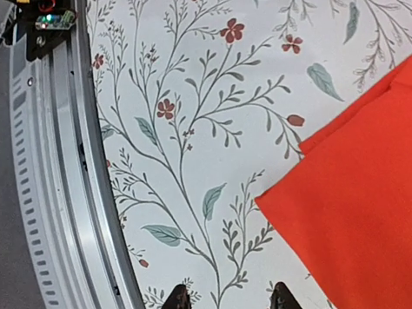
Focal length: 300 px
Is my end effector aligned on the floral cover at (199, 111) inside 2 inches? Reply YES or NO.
YES

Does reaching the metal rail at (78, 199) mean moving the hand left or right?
left

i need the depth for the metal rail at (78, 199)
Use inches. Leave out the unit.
9.5

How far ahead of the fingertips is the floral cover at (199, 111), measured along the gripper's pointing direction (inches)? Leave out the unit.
5.5

